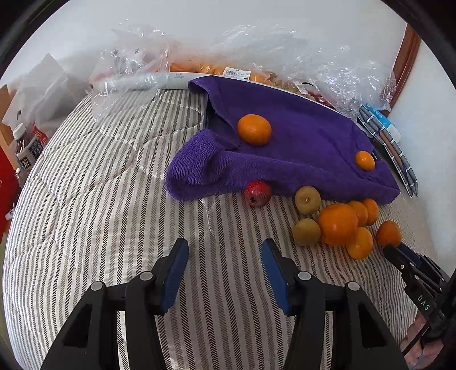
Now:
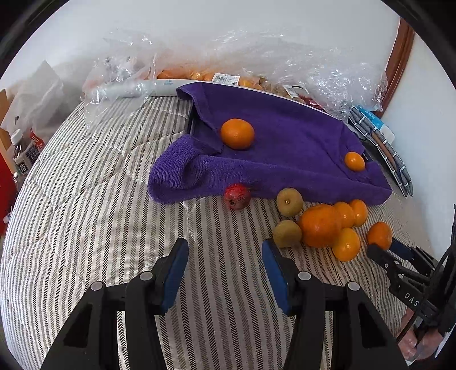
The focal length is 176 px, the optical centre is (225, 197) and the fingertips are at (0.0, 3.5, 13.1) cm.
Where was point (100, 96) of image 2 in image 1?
[109, 88]
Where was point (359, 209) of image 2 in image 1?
[371, 208]
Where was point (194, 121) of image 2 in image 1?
[208, 116]
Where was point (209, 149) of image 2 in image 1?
[227, 144]
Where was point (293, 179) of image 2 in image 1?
[308, 177]
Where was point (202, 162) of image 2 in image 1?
[224, 158]
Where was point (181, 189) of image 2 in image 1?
[201, 186]
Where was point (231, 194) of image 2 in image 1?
[252, 192]
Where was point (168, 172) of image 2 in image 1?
[188, 168]
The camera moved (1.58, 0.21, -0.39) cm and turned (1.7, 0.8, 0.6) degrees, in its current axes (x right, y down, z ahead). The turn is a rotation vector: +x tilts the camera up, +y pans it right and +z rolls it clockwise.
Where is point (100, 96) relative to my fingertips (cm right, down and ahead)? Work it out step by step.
Match in image 1: (109, 88)
Lens distortion: too large to triangulate
Estimated depth ~ 17.3 cm
Right of the camera ~ -18.0 cm
Down from the camera ~ -14.6 cm
Offset = (right, down, depth) - fingertips = (-18.0, -14.6, 17.3) - (0.0, 3.5, 13.1) = (-18.0, -18.1, 4.2) cm
Would closing now pinch that exact spot? no
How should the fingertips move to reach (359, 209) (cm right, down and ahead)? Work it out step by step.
Match in image 1: (371, 208)
Lens distortion: too large to triangulate
Estimated depth ~ 16.3 cm
Right of the camera ~ 15.9 cm
Down from the camera ~ 1.5 cm
Offset = (right, down, depth) - fingertips = (15.9, 1.5, 16.3) - (0.0, 3.5, 13.1) = (15.9, -2.0, 3.2) cm
Would closing now pinch that exact spot? no
